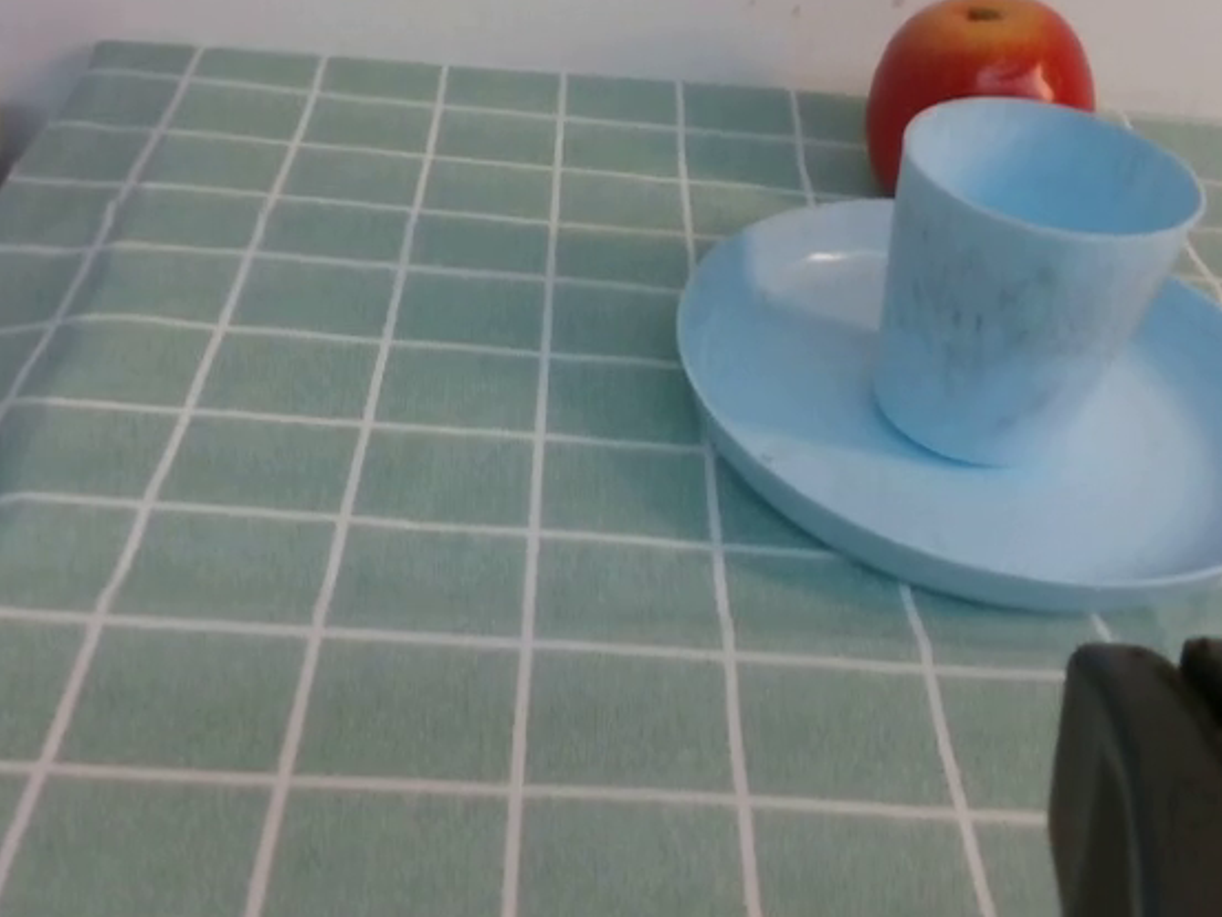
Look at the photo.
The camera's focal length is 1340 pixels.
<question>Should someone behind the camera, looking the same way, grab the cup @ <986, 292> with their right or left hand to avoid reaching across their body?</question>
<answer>right</answer>
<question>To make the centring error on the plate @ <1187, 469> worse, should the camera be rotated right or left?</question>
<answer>left</answer>
